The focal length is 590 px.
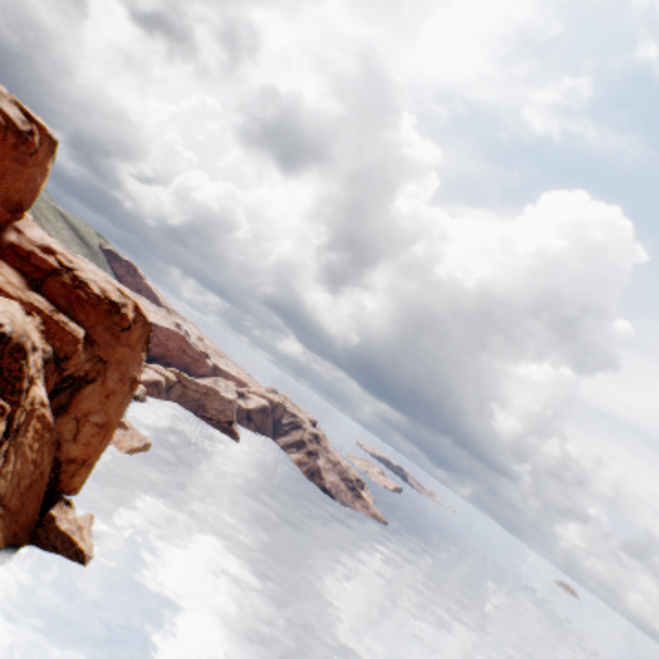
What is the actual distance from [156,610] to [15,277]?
3116cm

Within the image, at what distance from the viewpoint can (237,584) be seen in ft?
214

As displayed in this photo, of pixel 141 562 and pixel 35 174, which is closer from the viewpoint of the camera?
pixel 35 174

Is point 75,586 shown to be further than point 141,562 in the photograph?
No

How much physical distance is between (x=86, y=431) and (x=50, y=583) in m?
15.5

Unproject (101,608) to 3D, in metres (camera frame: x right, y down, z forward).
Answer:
(-17.75, 21.46, 45.41)

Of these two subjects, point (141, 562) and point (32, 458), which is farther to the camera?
point (141, 562)

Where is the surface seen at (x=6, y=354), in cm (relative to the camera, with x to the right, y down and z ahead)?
(-2117, 156, 3728)

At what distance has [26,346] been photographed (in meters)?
38.6

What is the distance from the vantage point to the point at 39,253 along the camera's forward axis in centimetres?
5211

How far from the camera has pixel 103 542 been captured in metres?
54.5

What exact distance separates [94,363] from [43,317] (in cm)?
695

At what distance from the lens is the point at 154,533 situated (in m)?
63.2

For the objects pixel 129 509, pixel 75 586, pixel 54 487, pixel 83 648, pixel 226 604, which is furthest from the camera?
pixel 129 509

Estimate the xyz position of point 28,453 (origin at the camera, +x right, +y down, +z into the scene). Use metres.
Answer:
(-23.95, 9.69, 45.66)

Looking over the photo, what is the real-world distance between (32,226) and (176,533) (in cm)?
3708

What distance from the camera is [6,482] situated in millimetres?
43427

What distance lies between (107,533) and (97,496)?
676 cm

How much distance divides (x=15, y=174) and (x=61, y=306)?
1314 cm

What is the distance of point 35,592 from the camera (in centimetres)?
4204

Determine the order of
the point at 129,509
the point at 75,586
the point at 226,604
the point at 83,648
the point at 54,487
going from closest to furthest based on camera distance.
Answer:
the point at 83,648, the point at 75,586, the point at 54,487, the point at 226,604, the point at 129,509

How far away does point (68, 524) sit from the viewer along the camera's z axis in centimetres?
4959

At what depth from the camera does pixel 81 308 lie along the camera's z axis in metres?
53.8
